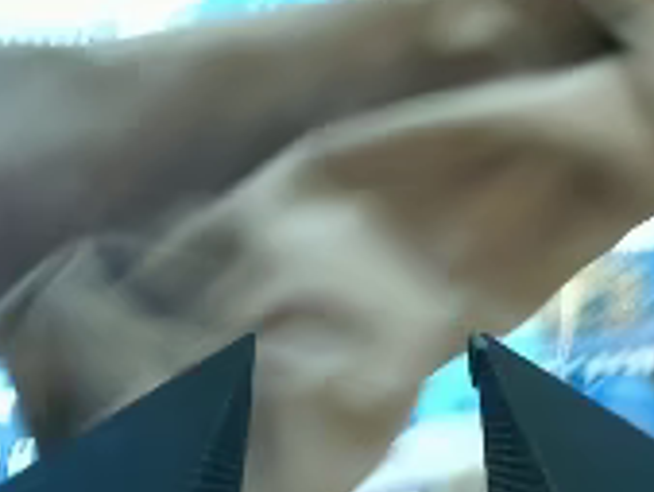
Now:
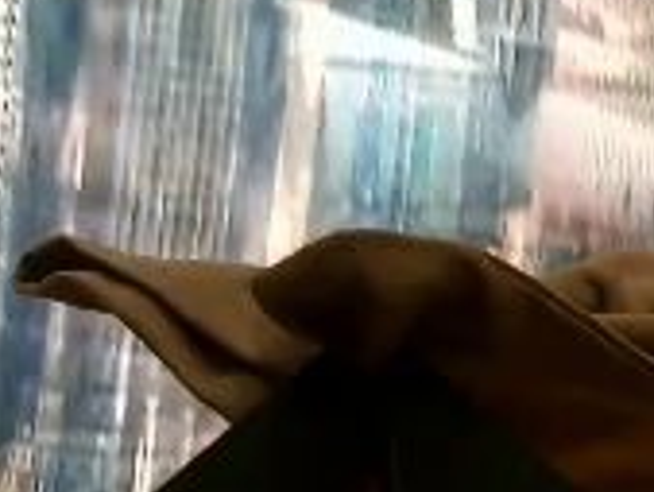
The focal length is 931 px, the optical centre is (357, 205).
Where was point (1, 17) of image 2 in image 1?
out of view
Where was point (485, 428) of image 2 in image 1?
on the gripper
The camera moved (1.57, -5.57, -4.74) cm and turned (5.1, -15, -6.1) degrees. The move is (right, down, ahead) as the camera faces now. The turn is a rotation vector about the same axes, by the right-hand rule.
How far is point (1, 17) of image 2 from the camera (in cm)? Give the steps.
Same point in image 1: out of view, so can't triangulate
Depth ≈ 31.6 cm
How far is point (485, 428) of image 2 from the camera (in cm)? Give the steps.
Same point in image 1: it moves with the camera, so can't triangulate
Depth ≈ 12.4 cm
